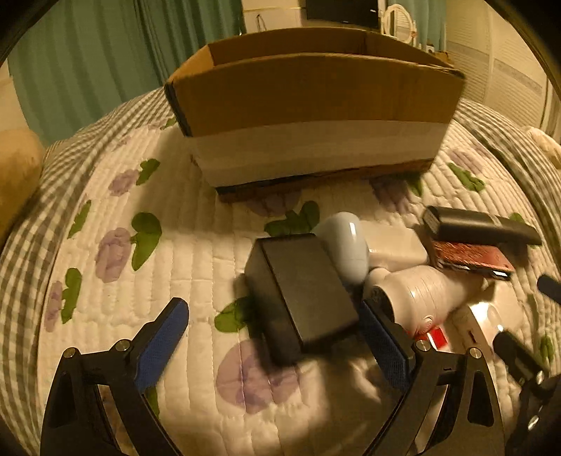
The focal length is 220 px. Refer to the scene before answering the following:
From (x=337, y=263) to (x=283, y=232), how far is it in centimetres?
5.6

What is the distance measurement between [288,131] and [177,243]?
0.11 m

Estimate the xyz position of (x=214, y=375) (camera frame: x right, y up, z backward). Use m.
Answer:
(-0.031, -0.074, -0.098)

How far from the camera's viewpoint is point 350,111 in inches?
4.20

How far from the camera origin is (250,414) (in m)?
0.08

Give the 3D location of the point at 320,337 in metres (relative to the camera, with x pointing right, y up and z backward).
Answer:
(0.022, -0.043, -0.086)

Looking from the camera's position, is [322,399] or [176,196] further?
[176,196]

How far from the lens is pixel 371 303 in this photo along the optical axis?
0.323 ft

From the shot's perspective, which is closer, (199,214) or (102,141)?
(199,214)

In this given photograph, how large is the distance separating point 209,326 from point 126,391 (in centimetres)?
7.4

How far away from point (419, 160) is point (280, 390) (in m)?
0.20

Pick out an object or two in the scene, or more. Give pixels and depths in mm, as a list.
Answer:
- cardboard box (309,98): 99 mm

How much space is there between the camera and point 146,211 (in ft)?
0.54

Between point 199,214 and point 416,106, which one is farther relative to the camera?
point 199,214

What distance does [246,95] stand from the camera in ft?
0.31

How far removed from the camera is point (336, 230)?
0.13 metres

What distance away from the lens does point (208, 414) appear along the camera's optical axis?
0.269ft

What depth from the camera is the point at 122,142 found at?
0.815ft
